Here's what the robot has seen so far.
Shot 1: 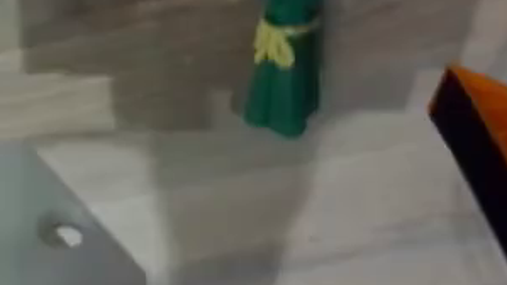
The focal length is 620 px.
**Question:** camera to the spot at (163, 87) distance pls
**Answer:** 24.6 centimetres

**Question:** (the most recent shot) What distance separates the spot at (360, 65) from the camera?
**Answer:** 26.1 centimetres

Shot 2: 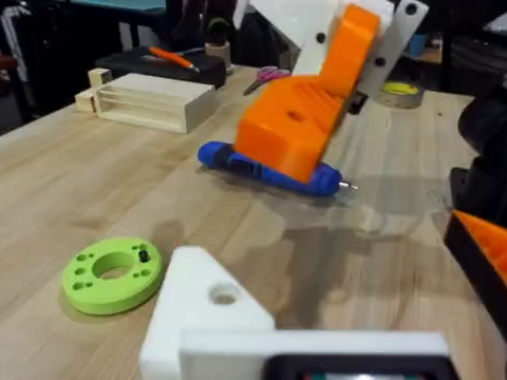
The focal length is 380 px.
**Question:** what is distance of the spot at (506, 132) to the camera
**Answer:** 39.0 centimetres

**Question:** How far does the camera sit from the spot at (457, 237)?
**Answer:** 17.7 centimetres

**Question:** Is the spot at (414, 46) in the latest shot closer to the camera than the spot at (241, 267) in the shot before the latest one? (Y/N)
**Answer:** N

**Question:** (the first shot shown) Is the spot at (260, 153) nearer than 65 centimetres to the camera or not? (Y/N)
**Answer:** Y

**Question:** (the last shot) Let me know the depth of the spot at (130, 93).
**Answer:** 68.9 centimetres

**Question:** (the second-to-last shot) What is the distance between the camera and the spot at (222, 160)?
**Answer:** 26.5 centimetres

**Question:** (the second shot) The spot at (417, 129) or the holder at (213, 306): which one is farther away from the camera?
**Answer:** the spot at (417, 129)

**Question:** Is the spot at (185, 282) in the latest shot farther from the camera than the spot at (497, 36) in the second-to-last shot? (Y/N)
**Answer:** N

